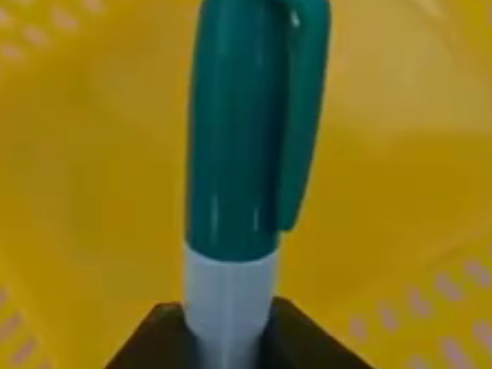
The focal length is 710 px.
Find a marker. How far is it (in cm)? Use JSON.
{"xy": [262, 25], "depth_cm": 7.5}
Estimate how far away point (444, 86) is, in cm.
16.0
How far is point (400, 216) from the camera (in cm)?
16.7
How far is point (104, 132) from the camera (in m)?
0.173
